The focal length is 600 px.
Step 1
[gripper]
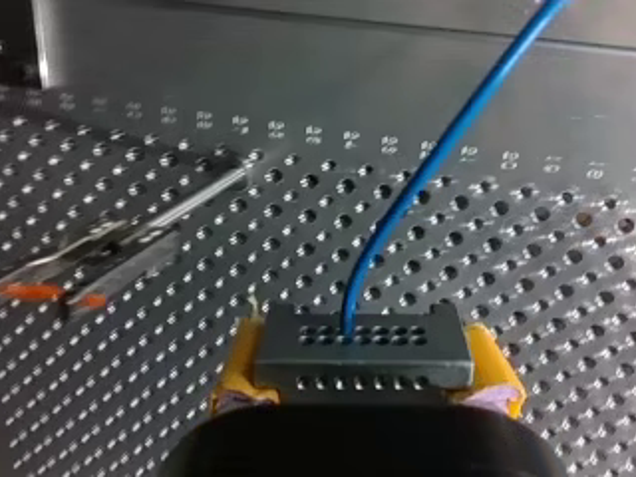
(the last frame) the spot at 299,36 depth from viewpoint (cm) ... 30
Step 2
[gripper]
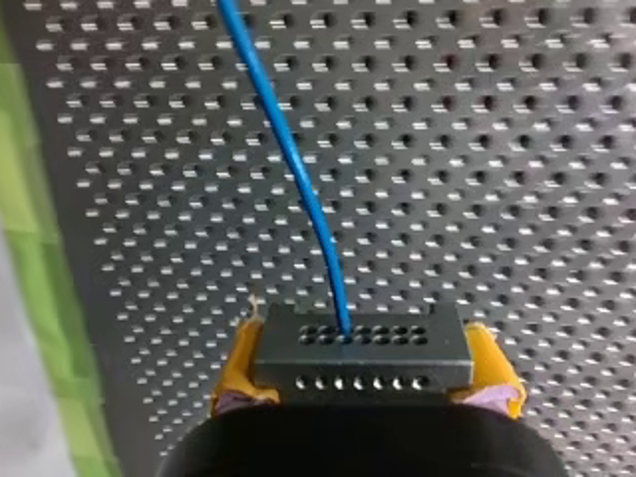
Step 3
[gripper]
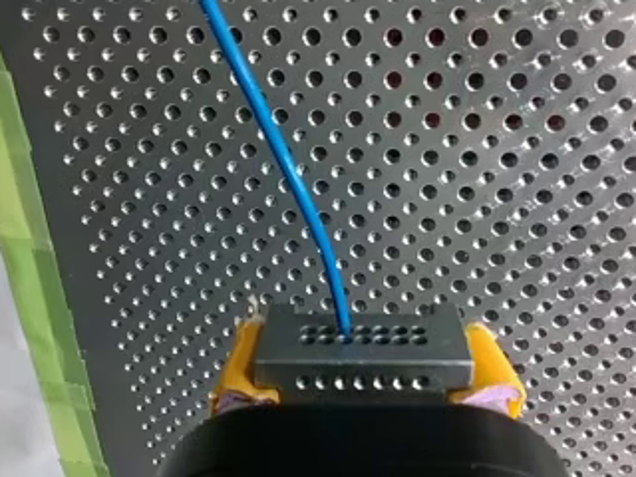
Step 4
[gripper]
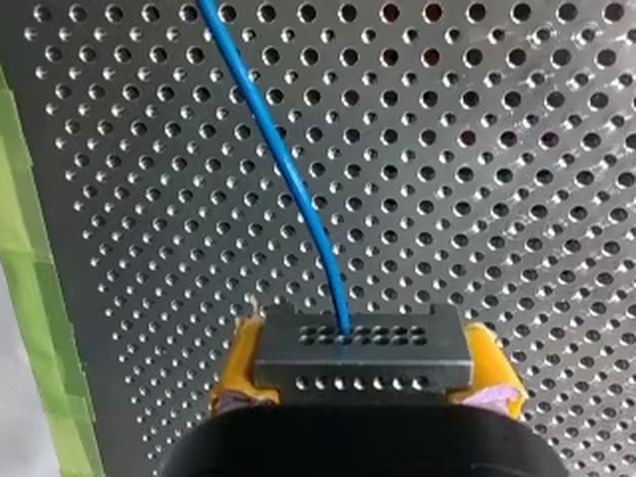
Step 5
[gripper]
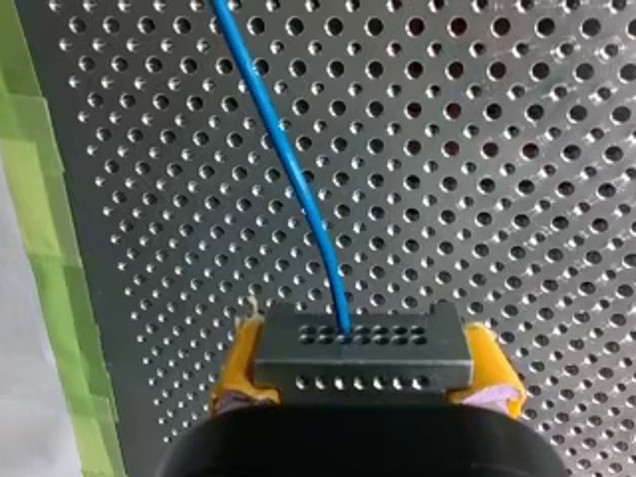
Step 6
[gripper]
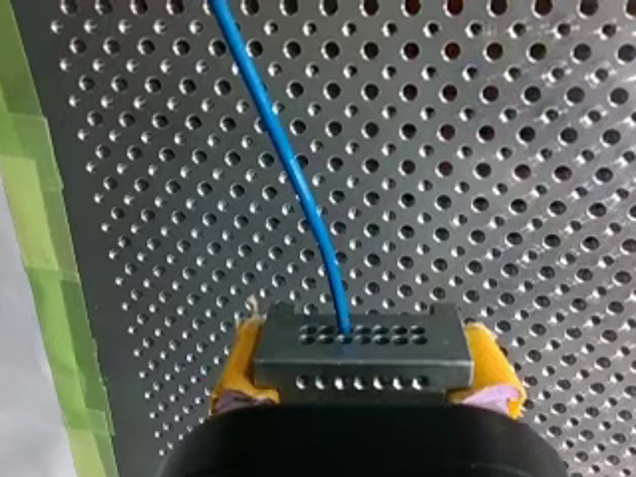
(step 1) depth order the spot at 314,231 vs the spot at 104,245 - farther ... spot at 314,231
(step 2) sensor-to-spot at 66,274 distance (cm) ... 41
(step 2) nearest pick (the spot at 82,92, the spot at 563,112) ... spot at 563,112
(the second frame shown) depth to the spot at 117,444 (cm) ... 50
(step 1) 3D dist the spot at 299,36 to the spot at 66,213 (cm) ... 18
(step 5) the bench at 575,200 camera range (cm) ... 31
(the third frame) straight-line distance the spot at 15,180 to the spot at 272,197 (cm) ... 16
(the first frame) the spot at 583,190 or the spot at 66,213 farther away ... spot at 66,213
